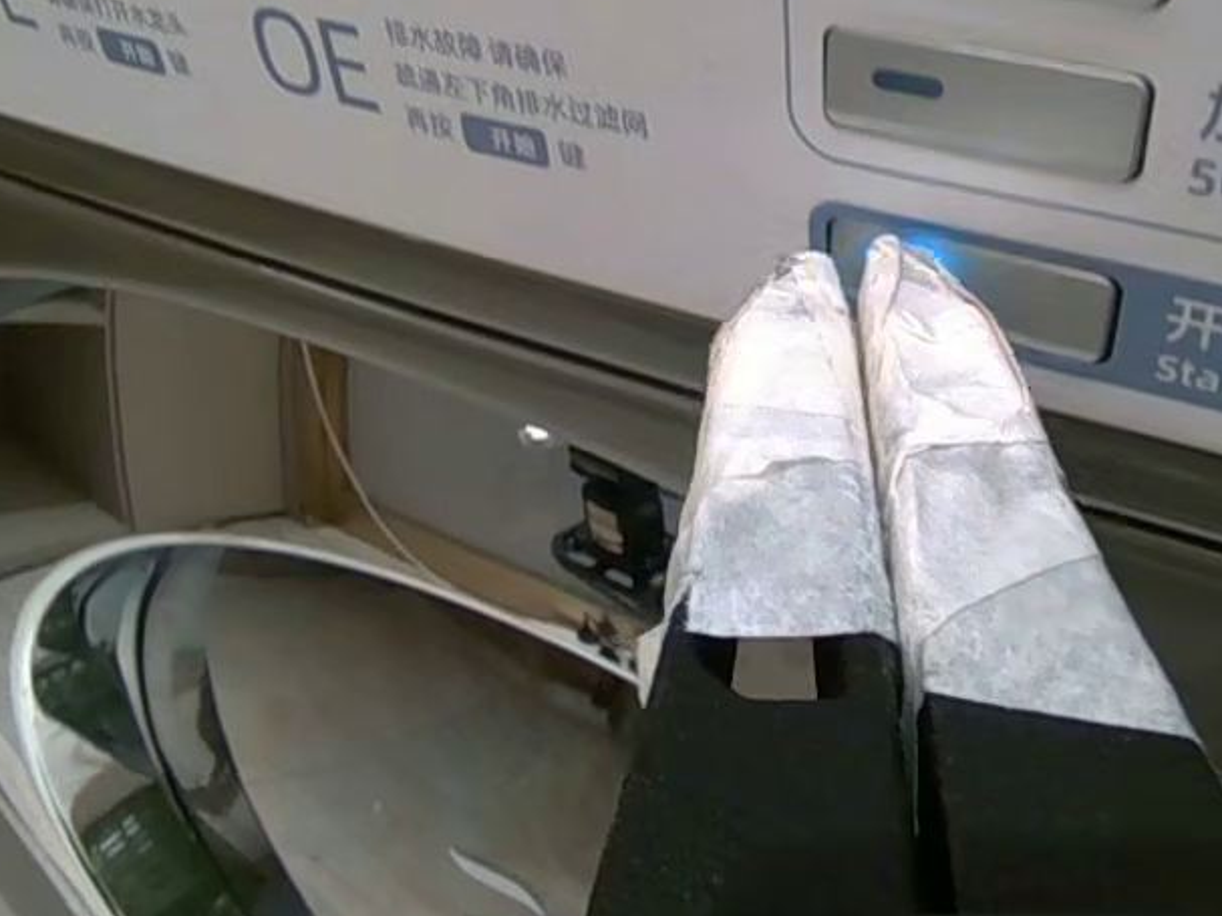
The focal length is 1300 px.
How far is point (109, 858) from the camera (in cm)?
44.5
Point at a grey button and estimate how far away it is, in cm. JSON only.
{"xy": [987, 103], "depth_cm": 12.2}
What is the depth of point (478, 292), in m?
0.17
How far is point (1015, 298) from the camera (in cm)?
13.4
